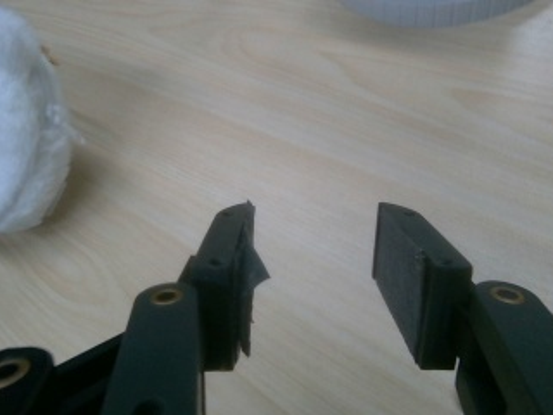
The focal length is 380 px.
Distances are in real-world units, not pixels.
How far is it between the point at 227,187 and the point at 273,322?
0.082m

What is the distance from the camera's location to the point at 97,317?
204 mm

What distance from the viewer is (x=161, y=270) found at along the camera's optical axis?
205 millimetres

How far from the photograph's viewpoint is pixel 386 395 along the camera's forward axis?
0.151 meters

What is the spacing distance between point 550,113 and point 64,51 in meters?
0.367

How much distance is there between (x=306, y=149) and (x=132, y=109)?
5.48 inches

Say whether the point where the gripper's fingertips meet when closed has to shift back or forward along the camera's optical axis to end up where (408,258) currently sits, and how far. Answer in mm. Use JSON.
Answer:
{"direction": "back", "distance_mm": 32}

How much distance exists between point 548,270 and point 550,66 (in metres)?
0.114

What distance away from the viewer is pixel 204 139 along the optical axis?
24.0 centimetres

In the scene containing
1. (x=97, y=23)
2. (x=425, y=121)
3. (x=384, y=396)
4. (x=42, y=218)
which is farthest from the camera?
(x=97, y=23)

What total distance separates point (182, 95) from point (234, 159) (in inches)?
2.92

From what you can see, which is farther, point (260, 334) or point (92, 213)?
point (92, 213)

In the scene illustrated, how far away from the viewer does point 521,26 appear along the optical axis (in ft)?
0.694

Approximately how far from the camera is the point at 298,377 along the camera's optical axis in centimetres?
16.3

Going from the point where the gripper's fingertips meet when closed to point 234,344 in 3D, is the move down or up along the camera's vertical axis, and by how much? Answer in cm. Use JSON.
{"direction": "down", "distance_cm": 2.1}

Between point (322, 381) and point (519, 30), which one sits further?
point (519, 30)

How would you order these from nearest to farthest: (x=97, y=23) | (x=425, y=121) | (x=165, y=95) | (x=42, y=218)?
(x=425, y=121) < (x=42, y=218) < (x=165, y=95) < (x=97, y=23)

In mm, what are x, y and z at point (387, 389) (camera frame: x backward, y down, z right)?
(-151, 74, 45)

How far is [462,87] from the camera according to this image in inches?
8.05

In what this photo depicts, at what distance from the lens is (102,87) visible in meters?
0.293

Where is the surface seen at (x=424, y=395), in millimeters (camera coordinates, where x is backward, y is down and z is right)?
(-147, 74, 58)

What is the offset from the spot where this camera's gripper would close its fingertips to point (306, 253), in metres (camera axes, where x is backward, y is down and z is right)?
(-0.075, 0.016, 0.005)

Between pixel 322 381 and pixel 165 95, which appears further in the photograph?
pixel 165 95

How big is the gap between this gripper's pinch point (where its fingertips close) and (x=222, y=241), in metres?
0.036

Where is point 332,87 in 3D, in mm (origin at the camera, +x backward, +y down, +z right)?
(-230, -74, 34)

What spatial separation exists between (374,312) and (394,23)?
0.181m

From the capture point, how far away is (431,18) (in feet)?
0.733
